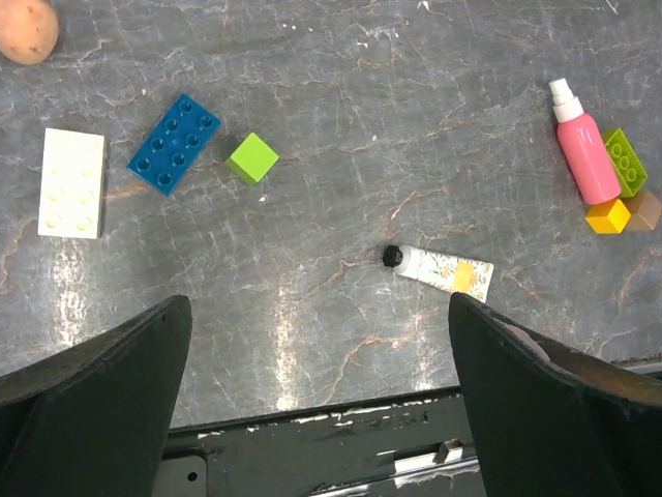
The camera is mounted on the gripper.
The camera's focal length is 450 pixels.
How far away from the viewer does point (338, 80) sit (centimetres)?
Approximately 35.0 centimeters.

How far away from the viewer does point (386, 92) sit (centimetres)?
Approximately 36.6 centimeters.

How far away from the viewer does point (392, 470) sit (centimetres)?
Approximately 37.2 centimeters.

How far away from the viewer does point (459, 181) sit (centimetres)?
Approximately 39.6 centimeters.

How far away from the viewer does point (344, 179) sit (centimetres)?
Approximately 35.3 centimeters.

